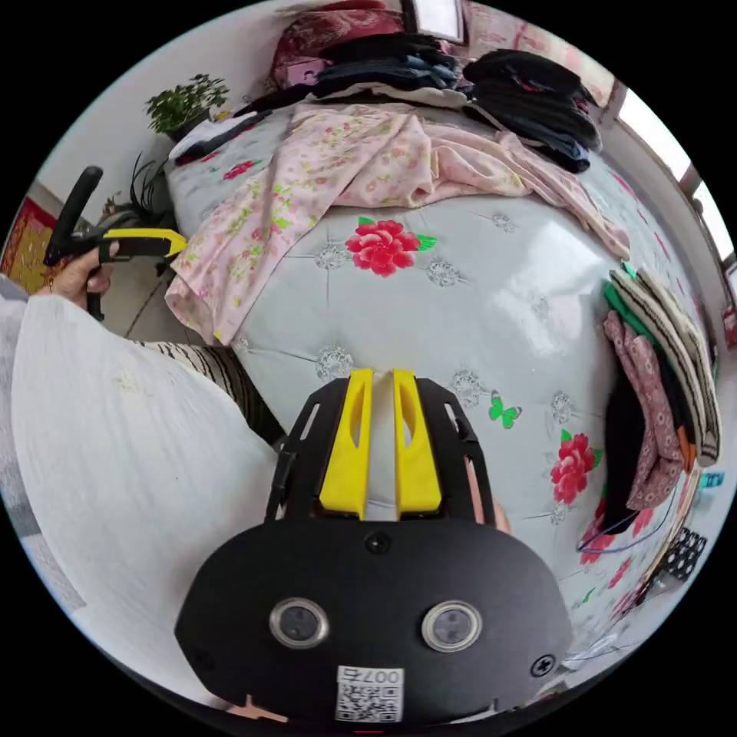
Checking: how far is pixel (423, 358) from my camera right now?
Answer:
Somewhere near 187mm.
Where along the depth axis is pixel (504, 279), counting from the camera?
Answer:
Approximately 194mm.
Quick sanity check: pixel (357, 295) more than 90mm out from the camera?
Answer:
yep
